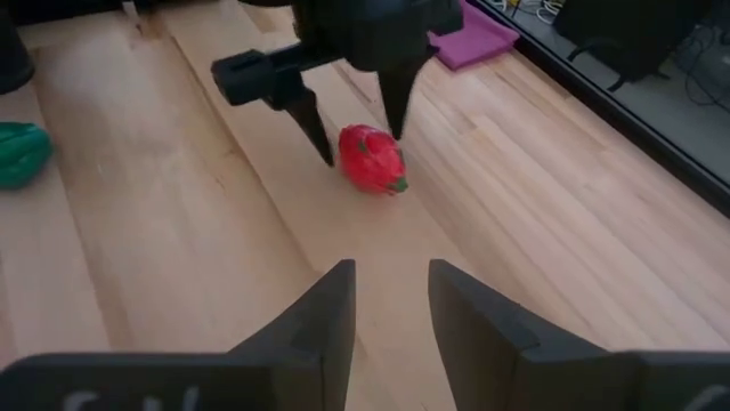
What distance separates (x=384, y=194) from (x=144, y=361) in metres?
0.30

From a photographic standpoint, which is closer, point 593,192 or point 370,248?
point 370,248

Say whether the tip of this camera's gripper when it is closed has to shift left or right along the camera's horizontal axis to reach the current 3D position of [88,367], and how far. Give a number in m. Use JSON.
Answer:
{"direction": "left", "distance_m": 0.036}

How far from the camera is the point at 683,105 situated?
1983mm

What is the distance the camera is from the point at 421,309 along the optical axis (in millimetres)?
276

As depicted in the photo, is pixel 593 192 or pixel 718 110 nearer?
pixel 593 192

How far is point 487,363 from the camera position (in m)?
0.07

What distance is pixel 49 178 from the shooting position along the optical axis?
293mm

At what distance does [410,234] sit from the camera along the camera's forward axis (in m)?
0.31

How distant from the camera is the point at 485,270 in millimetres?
302

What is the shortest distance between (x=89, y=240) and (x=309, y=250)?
161 mm

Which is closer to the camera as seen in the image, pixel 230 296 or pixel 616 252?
pixel 230 296

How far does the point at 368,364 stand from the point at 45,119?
1.143ft

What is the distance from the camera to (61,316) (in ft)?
0.79

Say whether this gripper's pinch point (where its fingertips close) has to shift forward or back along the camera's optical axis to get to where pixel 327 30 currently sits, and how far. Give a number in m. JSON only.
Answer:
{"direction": "forward", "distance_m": 0.121}

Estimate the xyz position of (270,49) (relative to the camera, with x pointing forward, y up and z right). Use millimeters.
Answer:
(421, 180, -105)

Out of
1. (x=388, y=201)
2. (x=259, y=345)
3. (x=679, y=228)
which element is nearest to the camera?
(x=259, y=345)

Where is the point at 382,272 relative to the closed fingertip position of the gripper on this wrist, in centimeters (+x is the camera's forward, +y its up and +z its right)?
(17.9, -3.2, 0.5)

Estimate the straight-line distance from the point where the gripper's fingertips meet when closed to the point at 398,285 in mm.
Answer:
181

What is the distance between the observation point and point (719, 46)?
2139mm

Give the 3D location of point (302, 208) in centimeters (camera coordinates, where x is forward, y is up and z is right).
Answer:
(31.0, -0.1, -5.0)

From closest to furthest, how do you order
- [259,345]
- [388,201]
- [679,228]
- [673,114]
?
[259,345], [388,201], [679,228], [673,114]

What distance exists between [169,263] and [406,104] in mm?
217

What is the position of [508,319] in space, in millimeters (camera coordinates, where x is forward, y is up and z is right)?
(69, -21, 27)

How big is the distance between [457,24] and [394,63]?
8.3 cm

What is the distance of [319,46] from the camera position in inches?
9.65

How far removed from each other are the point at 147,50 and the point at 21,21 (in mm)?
130
